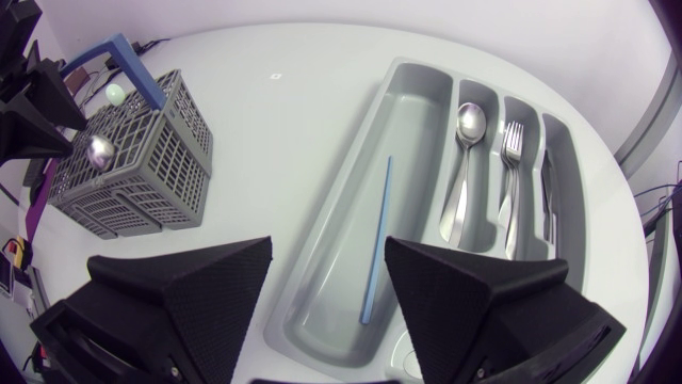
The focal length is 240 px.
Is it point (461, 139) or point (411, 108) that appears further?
point (411, 108)

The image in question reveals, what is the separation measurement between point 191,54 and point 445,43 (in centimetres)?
64.9

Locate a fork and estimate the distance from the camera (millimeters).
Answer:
(509,181), 231 millimeters

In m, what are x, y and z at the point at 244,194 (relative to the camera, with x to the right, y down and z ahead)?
(-0.099, 0.017, 0.263)

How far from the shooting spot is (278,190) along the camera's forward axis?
0.262 m

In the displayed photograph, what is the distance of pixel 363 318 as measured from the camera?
181 mm

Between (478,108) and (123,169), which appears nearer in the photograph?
(123,169)

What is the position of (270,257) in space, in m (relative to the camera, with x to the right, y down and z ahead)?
(-0.029, 0.037, 0.108)

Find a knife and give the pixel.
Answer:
(546, 197)

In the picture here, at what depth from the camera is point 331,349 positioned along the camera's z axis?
0.167m

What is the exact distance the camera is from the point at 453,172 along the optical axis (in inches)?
9.87

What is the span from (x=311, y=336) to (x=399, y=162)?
0.661ft

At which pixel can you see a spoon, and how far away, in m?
(470, 125), 0.266 m

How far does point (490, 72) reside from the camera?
37.1 centimetres

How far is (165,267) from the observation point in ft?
0.161

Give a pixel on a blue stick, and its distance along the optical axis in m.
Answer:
(378, 240), 0.219 m

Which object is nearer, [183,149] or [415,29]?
[183,149]

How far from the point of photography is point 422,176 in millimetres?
254

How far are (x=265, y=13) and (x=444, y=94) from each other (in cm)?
55.5

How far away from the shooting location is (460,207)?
0.746ft

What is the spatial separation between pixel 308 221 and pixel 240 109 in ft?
0.730
